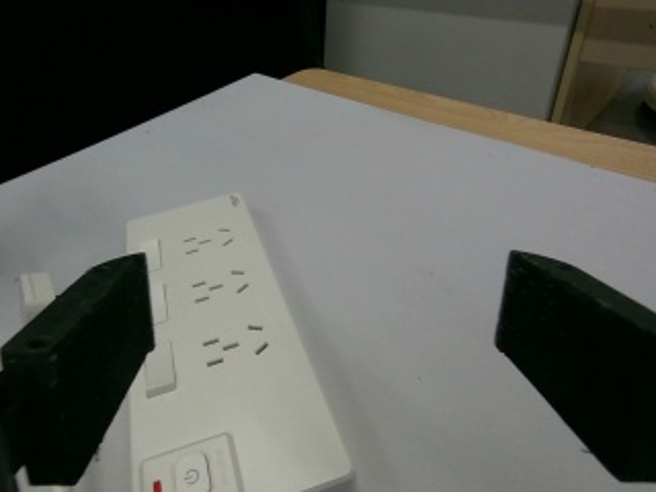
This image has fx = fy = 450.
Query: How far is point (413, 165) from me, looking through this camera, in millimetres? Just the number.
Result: 374
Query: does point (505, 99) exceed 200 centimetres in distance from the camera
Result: No.
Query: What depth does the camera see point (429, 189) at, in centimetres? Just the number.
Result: 34.6
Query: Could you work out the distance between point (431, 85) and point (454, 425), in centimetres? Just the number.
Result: 142.4
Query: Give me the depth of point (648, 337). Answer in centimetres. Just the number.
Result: 7.1
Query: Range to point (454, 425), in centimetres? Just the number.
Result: 20.5
